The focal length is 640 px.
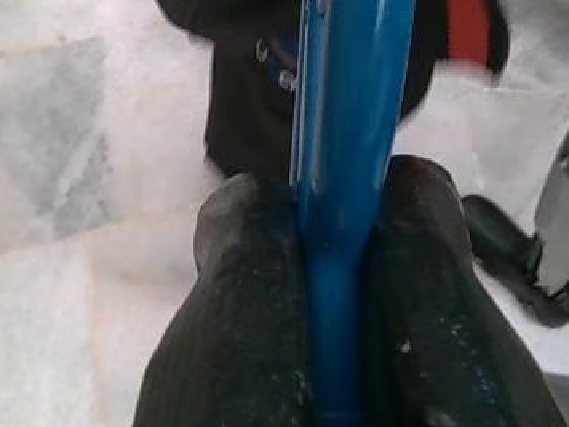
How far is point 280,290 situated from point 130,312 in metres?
0.739

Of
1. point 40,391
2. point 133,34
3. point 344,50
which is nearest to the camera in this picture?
point 344,50

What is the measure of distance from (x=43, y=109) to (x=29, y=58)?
0.075 metres

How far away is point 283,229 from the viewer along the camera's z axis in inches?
2.90

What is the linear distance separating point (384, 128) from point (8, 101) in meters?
0.832

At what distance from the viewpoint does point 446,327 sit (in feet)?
0.202

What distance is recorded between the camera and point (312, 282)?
2.90 inches

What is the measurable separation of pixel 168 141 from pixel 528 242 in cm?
46.9

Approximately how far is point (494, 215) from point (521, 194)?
0.081 meters

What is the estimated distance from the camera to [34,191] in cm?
78.7

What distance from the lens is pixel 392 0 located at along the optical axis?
2.60 inches

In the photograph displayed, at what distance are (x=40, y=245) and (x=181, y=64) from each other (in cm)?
29.4

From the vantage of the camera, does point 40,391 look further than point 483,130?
No

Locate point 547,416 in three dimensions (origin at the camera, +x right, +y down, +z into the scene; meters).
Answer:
(0.025, 0.020, 0.063)

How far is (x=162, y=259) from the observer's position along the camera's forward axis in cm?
79.0

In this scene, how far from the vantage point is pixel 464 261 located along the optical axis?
0.070m

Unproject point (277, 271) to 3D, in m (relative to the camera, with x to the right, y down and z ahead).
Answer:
(-0.001, 0.006, 0.067)

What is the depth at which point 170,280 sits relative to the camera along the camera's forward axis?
2.576 feet

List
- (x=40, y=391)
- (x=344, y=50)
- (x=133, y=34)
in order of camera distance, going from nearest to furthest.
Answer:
(x=344, y=50) → (x=40, y=391) → (x=133, y=34)

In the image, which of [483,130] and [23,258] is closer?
[23,258]

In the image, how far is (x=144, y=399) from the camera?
0.062 metres

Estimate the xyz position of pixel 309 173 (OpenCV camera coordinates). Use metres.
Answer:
(0.003, -0.005, 0.074)

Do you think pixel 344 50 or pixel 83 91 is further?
pixel 83 91
